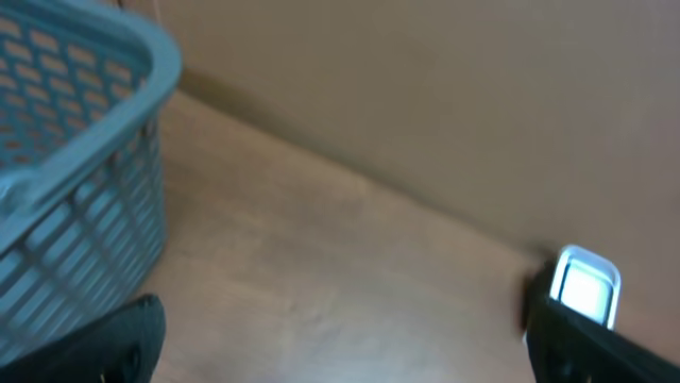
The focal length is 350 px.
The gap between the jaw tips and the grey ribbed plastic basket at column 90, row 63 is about 333 millimetres.
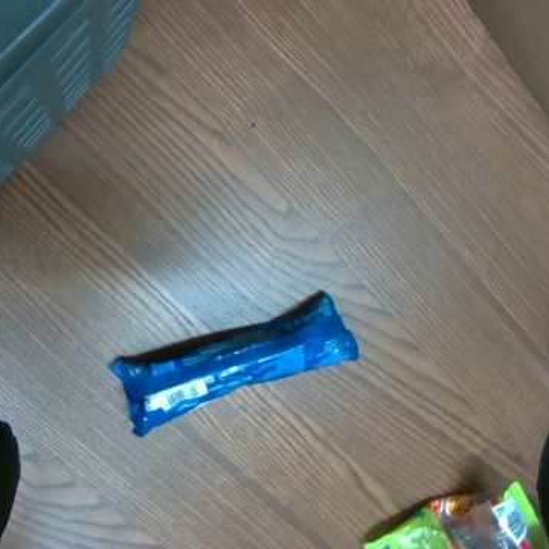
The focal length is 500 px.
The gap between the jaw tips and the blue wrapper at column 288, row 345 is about 306 millimetres.
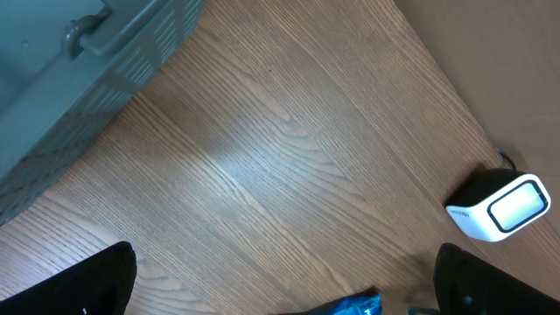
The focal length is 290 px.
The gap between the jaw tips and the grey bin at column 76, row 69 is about 159 millimetres.
